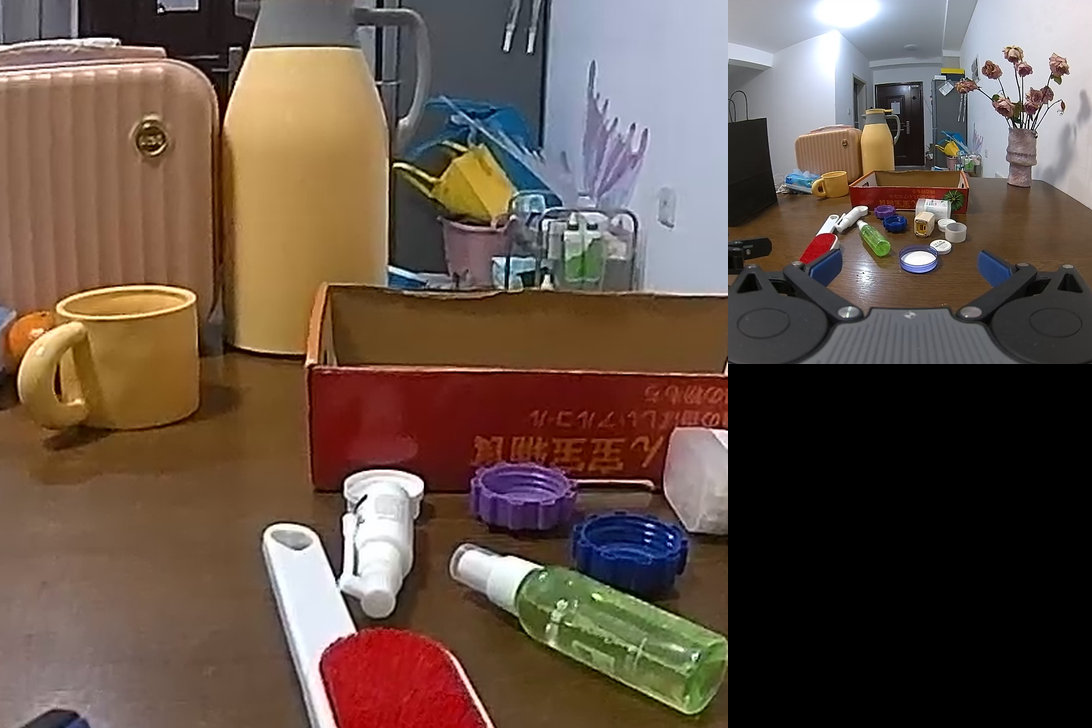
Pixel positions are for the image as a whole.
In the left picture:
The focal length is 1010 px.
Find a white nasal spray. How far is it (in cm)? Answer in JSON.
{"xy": [378, 539], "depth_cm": 44.6}
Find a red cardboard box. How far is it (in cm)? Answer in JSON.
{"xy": [594, 411], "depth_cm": 53.9}
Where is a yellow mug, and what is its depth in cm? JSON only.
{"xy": [122, 357], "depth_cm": 61.9}
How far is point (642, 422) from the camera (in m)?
0.543
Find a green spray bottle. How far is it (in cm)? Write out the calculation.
Location: (601, 619)
Opposite edges: (570, 658), (603, 584)
Size in pixels = sqrt((603 - 570)^2 + (658 - 584)^2) = 81 px
Real size: about 3.2 cm
Distance from the camera = focal length * real size / size in pixels = 1010 * 3.2 / 81 = 39.9 cm
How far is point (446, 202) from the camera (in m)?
3.034
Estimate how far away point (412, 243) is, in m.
3.407
